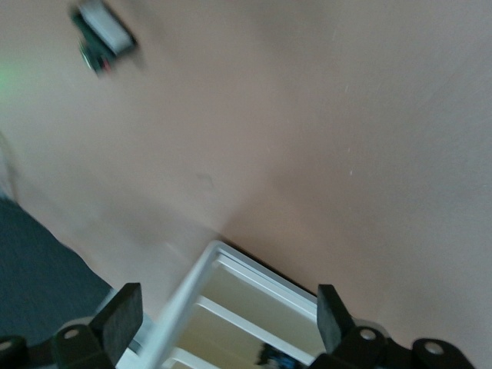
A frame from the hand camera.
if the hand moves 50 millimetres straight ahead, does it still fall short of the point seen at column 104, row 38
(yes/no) yes
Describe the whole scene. A plain, pinkish-beige surface fills most of the view, with a small dark object with a pale top near the upper left. At the bottom, a white-framed object with bars and beige panels sits between two black gripper fingers. A dark blue-grey area covers part of the lower left.
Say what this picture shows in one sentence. The picture shows two black gripper fingers in front of a white-framed object, with a plain pinkish-beige surface beyond, a small dark object at the upper left and a dark blue-grey area at the lower left.
